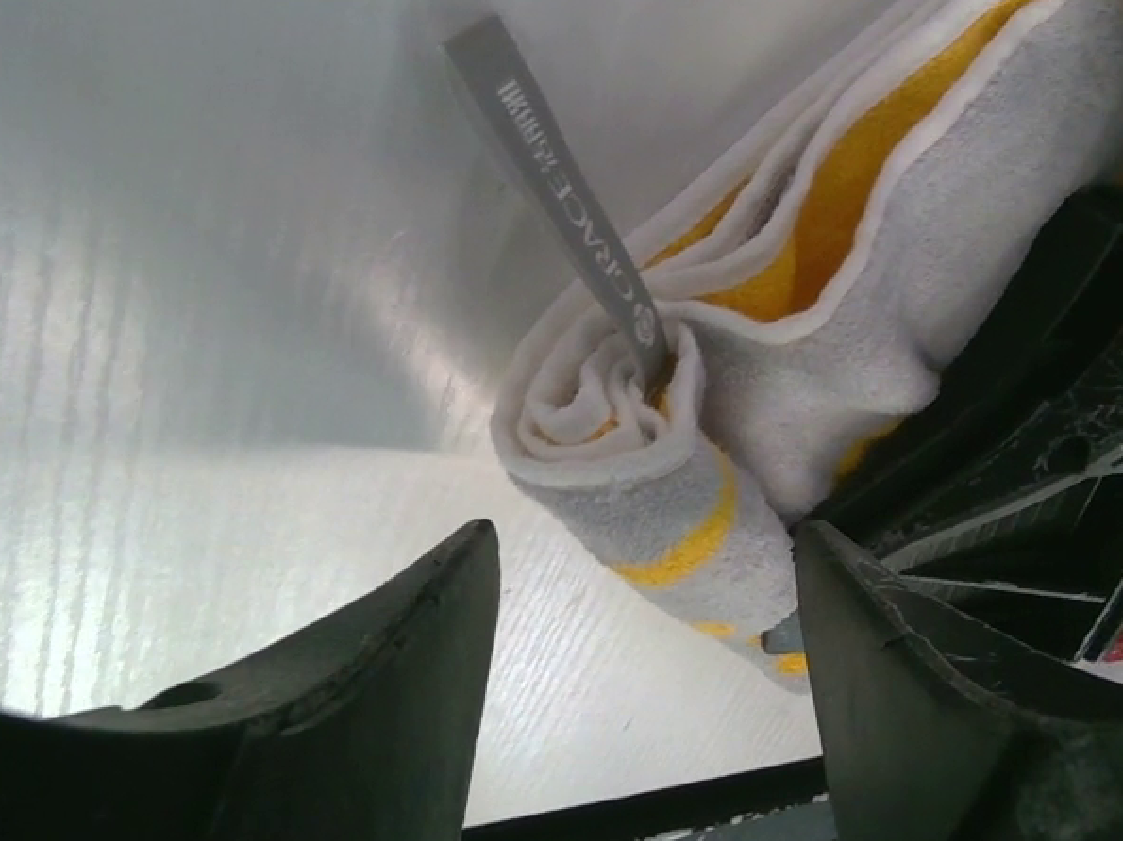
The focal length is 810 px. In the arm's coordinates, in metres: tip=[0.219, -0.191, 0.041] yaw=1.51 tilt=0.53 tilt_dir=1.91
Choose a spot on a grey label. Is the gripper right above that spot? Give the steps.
Grey label: pixel (499, 80)
Spot straight below the gripper: (646, 539)
Gap right in the image ≈ -0.009 m
Gap up in the image ≈ 0.075 m
Image right, in the arm's axes = (cos(yaw), sin(yaw)) = (cos(1.51), sin(1.51)) = (0.061, 0.998)
Image up, in the arm's axes = (-sin(yaw), cos(yaw)) = (-0.998, 0.061)
Move = gap right × image right + gap up × image up = -0.009 × (0.061, 0.998) + 0.075 × (-0.998, 0.061) = (-0.075, -0.004) m
New position = tip + move = (0.219, -0.191) + (-0.075, -0.004) = (0.144, -0.195) m
Distance to move = √((-0.075)² + (-0.004)²) = 0.075 m
Lined up (within 0.02 m)? 0.075 ≥ 0.02, so no
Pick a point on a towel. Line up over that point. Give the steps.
Towel: pixel (831, 255)
Spot straight below the gripper: (646, 539)
Gap right in the image ≈ 0.054 m
Gap up in the image ≈ 0.034 m
Image right, in the arm's axes = (cos(yaw), sin(yaw)) = (cos(1.51), sin(1.51)) = (0.061, 0.998)
Image up, in the arm's axes = (-sin(yaw), cos(yaw)) = (-0.998, 0.061)
Move = gap right × image right + gap up × image up = 0.054 × (0.061, 0.998) + 0.034 × (-0.998, 0.061) = (-0.031, 0.056) m
New position = tip + move = (0.219, -0.191) + (-0.031, 0.056) = (0.188, -0.135) m
Distance to move = √((-0.031)² + 0.056²) = 0.064 m
Already lined up (within 0.02 m)? 0.064 ≥ 0.02, so no
